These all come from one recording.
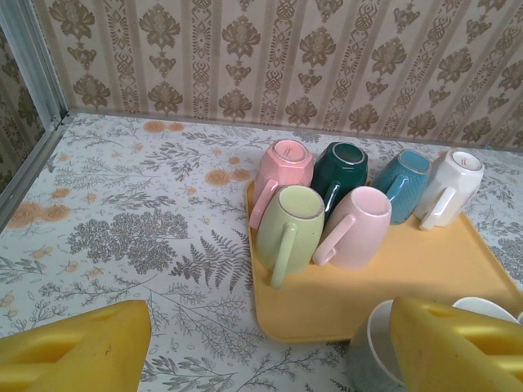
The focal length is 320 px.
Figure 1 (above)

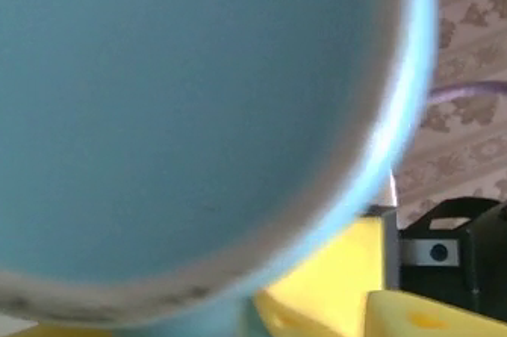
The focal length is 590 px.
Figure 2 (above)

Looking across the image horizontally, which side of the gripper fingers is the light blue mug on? left
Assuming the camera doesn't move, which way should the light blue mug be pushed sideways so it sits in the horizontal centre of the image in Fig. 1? left
